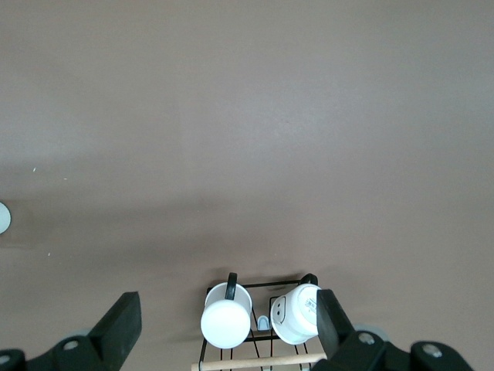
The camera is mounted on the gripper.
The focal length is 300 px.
axial distance tip to the cup located at (225, 320) (m) ... 0.338
gripper lateral delta to the cup located at (225, 320) (m; use signs: + is right) ... -0.027
tool-frame up/down offset to the cup located at (225, 320) (m; positive means down) ... 0.216
